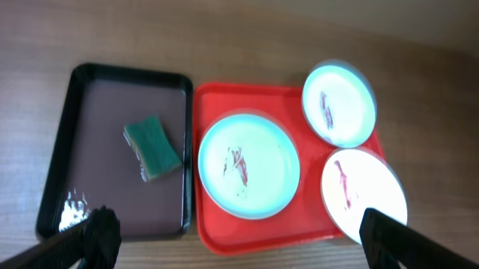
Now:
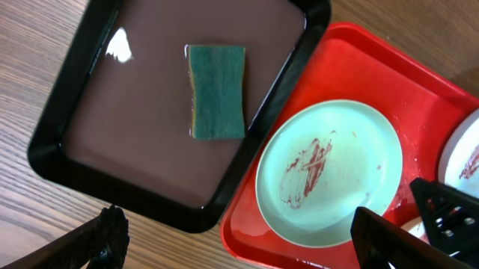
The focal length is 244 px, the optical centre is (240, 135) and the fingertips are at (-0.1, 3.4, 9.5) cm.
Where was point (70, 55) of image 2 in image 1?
[53, 159]
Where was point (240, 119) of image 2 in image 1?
[173, 153]
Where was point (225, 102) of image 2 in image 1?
[158, 146]
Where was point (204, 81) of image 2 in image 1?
[141, 141]
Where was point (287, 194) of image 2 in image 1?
[234, 191]
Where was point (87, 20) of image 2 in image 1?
[60, 138]
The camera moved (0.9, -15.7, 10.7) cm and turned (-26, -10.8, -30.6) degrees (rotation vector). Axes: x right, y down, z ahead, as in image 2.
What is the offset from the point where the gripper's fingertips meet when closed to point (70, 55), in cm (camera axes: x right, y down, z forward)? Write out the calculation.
Match in image 1: (53, 159)
Lens distortion: small
Corrected for the turn = (53, 159) rotated by (26, 10.8, 30.6) degrees = (139, -40)
Shift in y = -40 - 55 = -95 px
Pixels from centre = -40 - 135 = -175 px
Depth = (focal length * move down - pixels from centre * move ahead) / shift = (244 * (-15.7) - (-175) * 10.7) / (-95) = (-3830.8 - (-1872.5)) / (-95) = -1958.3 / (-95) = 20.6 cm
Right of the camera ≈ -14.5 cm
Down from the camera ≈ -6.9 cm
From the fingertips = (right, down, depth) - fingertips = (-14.5, -6.9, 20.6) - (-0.1, 3.4, 9.5) = (-14.4, -10.3, 11.1) cm
Between the fingers? no
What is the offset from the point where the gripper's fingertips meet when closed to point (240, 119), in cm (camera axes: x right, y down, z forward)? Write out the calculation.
Match in image 1: (173, 153)
Lens distortion: small
Corrected for the turn = (173, 153) rotated by (26, 10.8, 30.6) degrees = (246, 16)
Shift in y = 16 - 119 = -103 px
Pixels from centre = 16 - 135 = -119 px
Depth = (focal length * move down - pixels from centre * move ahead) / shift = (244 * (-15.7) - (-119) * 10.7) / (-103) = (-3830.8 - (-1273.3)) / (-103) = -2557.5 / (-103) = 24.8 cm
Right of the camera = (x - centre x) * depth / focal length = (240 - 240) * 24.8 / 244 = 0.0 cm
Down from the camera = (y - centre y) * depth / focal length = (119 - 135) * 24.8 / 244 = -1.6 cm
From the fingertips = (right, down, depth) - fingertips = (0.0, -1.6, 24.8) - (-0.1, 3.4, 9.5) = (0.1, -5.0, 15.3) cm
Between the fingers? no
